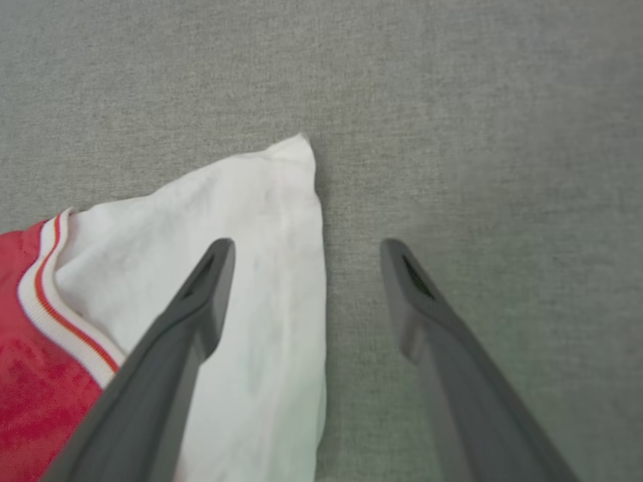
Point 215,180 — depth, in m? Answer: 0.147 m.
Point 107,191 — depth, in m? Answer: 0.169 m.
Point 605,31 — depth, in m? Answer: 0.142 m.
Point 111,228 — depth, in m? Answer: 0.151 m.
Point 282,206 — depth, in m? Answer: 0.141 m.
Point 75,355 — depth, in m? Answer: 0.139 m.
